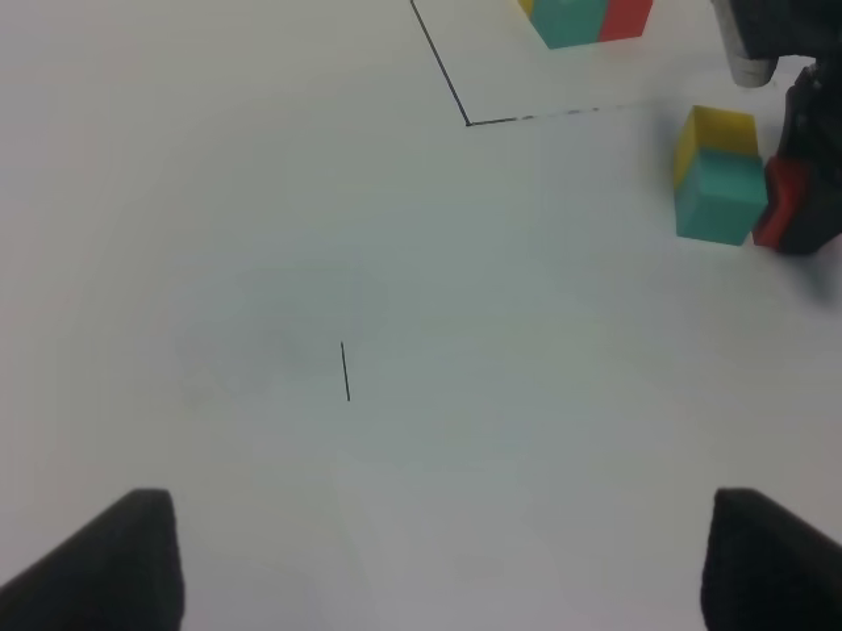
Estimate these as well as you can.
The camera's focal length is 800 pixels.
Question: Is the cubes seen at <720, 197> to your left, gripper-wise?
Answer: no

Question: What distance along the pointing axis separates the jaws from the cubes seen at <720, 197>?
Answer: 35.2 cm

